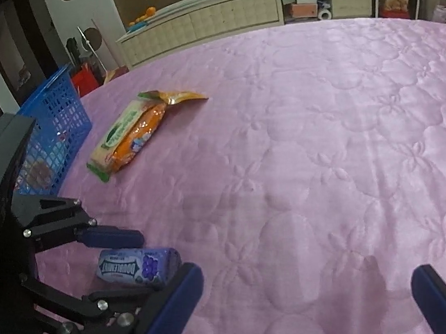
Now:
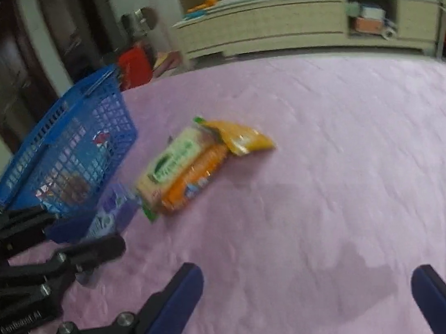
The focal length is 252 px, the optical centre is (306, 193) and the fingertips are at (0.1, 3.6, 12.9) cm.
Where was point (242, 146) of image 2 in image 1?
[177, 99]
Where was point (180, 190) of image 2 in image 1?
[127, 146]
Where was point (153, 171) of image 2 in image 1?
[105, 141]
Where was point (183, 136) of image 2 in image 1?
[129, 108]
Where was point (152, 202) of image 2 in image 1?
[105, 165]
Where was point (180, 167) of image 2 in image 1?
[127, 130]
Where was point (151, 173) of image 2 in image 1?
[104, 143]
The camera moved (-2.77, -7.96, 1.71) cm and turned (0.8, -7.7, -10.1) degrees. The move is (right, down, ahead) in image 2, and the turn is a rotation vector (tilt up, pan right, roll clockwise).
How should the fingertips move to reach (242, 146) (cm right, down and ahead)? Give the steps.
Same point in image 1: (177, 99)
Lens distortion: too large to triangulate
Estimated depth: about 25.0 cm
Right of the camera: about -6.7 cm
Down from the camera: about -4.9 cm
Offset = (right, down, depth) - fingertips = (-6.7, -4.9, 25.0) - (0.1, 3.6, 12.9) = (-6.8, -8.5, 12.1) cm
Between the fingers? no
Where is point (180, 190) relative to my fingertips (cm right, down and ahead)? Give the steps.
Same point in image 1: (127, 146)
Lens distortion: too large to triangulate
Estimated depth: about 23.6 cm
Right of the camera: about -13.0 cm
Down from the camera: about -0.3 cm
Offset = (right, down, depth) - fingertips = (-13.0, -0.3, 23.6) - (0.1, 3.6, 12.9) = (-13.1, -3.9, 10.7) cm
Between the fingers? no
